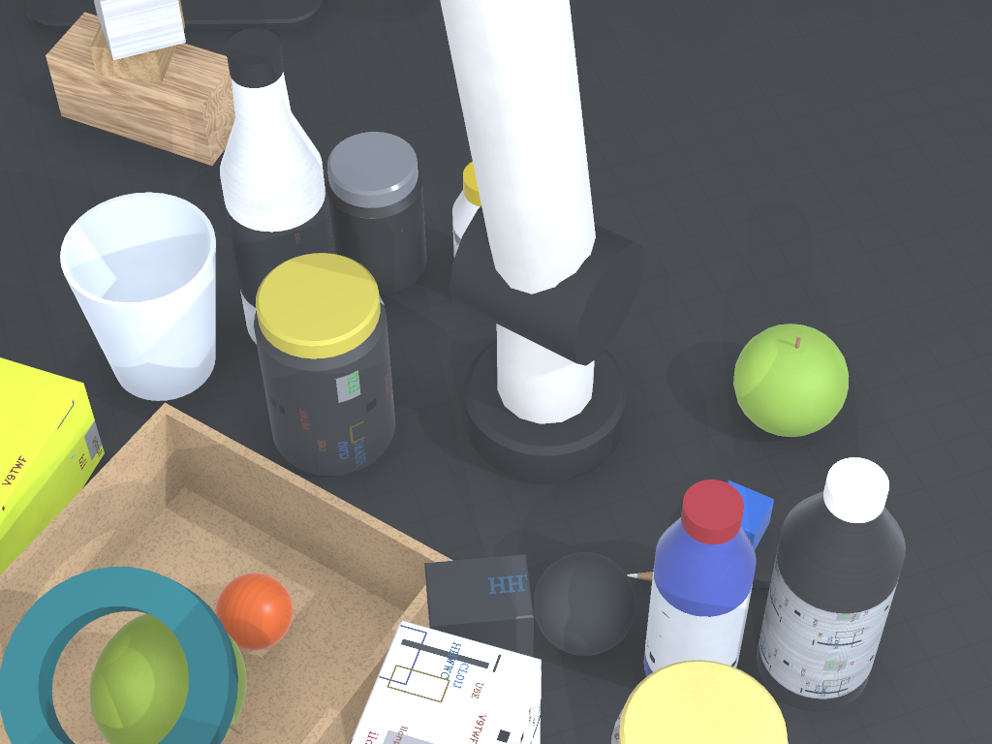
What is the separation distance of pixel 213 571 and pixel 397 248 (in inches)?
9.40

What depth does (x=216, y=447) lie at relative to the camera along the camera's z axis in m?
1.034

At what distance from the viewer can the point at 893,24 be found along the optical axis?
1.357m

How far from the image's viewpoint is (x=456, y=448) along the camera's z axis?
1.118 m

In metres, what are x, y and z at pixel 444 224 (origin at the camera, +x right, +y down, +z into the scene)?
(-0.035, -0.099, 1.235)

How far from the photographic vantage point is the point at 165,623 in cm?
91.7

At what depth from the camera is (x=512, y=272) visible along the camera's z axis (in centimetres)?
97.9

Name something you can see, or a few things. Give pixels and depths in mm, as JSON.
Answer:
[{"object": "jar", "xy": [378, 207], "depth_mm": 1132}, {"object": "bottle", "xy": [268, 170], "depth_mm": 1046}]

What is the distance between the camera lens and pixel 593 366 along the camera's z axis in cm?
107.9

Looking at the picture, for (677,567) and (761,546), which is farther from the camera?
(761,546)

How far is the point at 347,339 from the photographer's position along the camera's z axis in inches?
39.84

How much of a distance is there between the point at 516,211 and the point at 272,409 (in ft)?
0.760

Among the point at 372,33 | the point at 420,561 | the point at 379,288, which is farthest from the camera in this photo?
the point at 372,33

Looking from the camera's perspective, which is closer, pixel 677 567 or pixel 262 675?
pixel 677 567

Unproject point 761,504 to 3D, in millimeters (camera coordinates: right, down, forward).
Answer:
(153, 76, 1059)

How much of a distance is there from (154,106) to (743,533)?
1.805 ft

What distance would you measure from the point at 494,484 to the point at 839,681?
241 mm

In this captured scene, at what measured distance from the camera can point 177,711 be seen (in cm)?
92.8
